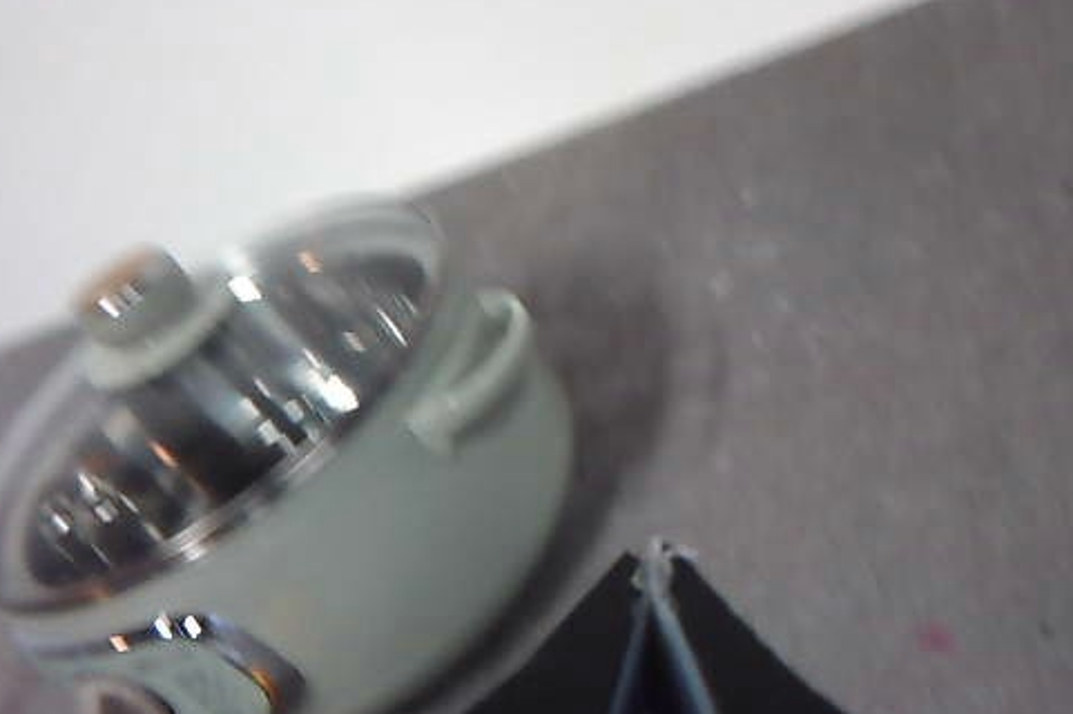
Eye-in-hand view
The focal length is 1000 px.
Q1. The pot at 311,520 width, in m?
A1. ~0.216 meters

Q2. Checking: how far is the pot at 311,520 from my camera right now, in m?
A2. ~0.366 meters

